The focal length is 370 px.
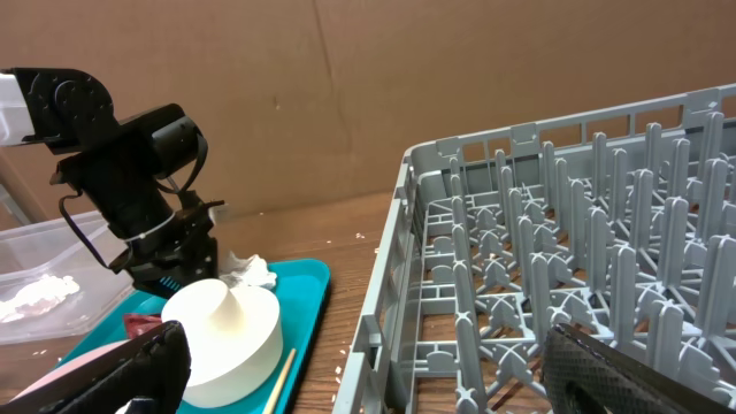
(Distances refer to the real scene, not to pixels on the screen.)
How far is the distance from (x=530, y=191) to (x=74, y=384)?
0.508 m

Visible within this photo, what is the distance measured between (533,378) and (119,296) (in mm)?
557

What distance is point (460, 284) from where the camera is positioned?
267 millimetres

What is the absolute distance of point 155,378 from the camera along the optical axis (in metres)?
0.081

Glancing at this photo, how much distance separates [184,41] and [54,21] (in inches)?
9.02

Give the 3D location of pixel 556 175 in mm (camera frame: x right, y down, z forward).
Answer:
(227, -36, 440)

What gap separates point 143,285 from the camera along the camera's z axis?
1.315 ft

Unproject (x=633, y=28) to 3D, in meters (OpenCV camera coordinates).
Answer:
(0.352, -0.232, 0.484)

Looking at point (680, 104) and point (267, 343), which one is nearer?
point (267, 343)

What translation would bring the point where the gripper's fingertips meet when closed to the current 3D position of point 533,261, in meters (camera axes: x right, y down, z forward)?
(0.115, 0.004, 0.159)

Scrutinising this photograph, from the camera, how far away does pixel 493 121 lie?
1.862 ft

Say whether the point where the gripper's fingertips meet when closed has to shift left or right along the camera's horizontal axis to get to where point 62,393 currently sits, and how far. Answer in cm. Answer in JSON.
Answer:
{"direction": "left", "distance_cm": 4.8}

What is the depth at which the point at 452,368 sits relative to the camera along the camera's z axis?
27.9cm

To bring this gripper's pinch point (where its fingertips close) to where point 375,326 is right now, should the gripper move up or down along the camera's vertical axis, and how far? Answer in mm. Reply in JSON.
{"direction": "down", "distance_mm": 40}

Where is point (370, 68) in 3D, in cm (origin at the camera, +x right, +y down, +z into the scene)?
(0.9, -20.6, 56.1)

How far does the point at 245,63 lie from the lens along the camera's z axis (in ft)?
1.927

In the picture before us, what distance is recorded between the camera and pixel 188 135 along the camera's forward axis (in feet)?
1.311

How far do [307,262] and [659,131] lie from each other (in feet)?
1.367

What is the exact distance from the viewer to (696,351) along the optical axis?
0.717 ft

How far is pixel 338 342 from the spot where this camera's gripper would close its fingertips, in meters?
0.282

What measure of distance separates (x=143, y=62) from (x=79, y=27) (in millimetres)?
112

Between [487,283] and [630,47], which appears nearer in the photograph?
[487,283]

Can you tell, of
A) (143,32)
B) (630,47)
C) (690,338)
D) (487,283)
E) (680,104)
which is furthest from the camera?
(143,32)

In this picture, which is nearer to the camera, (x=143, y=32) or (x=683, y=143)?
(x=683, y=143)

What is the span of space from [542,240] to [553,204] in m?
0.111

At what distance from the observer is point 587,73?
1.694 feet

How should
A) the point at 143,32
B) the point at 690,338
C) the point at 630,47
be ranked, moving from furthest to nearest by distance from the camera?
the point at 143,32, the point at 630,47, the point at 690,338
